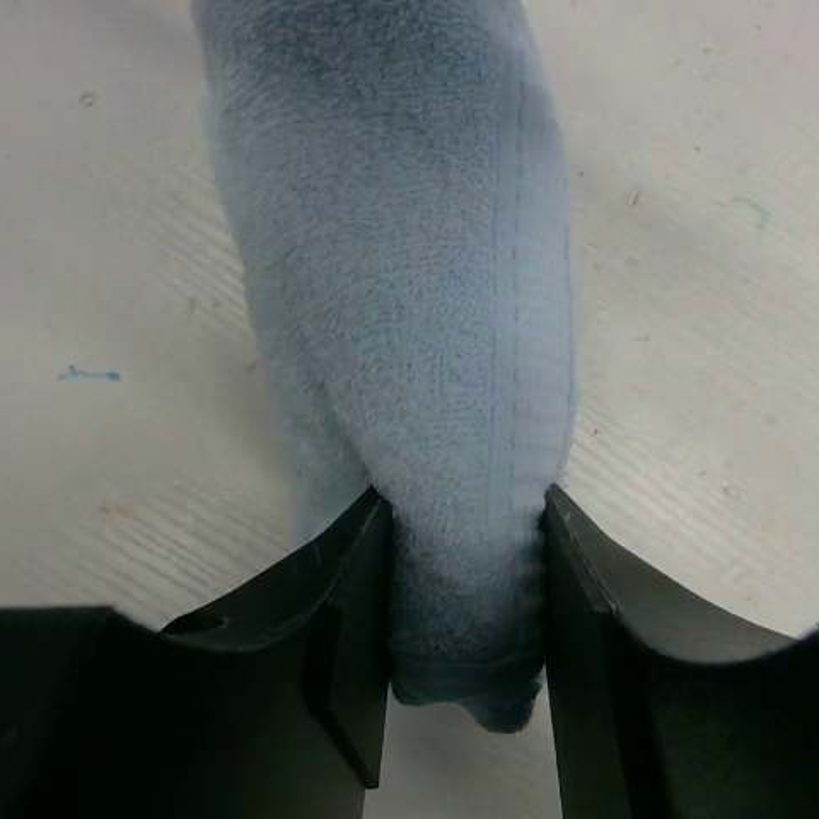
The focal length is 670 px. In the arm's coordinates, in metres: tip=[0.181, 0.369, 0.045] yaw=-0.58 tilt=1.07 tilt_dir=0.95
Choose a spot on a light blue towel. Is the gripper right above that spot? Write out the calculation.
Light blue towel: at (383, 132)
Going straight down, the gripper lands at: (468, 500)
Error right in the picture ~ -0.019 m
Error up in the picture ~ 0.071 m
Picture right, in the arm's axes = (cos(yaw), sin(yaw)) = (cos(-0.58), sin(-0.58)) = (0.836, -0.548)
Picture up, in the arm's axes = (-sin(yaw), cos(yaw)) = (0.548, 0.836)
Move = error right * picture right + error up * picture up = -0.019 * (0.836, -0.548) + 0.071 * (0.548, 0.836) = (0.023, 0.070) m
New position = tip + move = (0.181, 0.369) + (0.023, 0.070) = (0.204, 0.439) m
Distance to move = sqrt(0.023**2 + 0.070**2) = 0.074 m
Lined up (within 0.02 m)? 0.074 >= 0.02, so no
